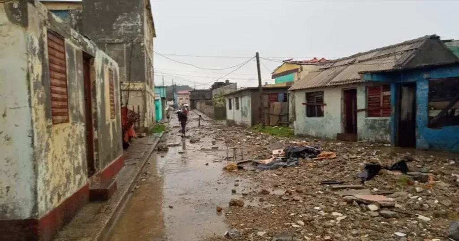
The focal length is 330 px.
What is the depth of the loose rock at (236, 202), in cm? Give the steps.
Endpoints: (228, 202), (244, 203)
Real size ~ 28.2 cm
Size in pixels = sqrt((244 - 228)**2 + (203 - 202)**2) = 16 px
Depth = focal length * real size / size in pixels = 330 * 28.2 / 16 = 581.6 cm
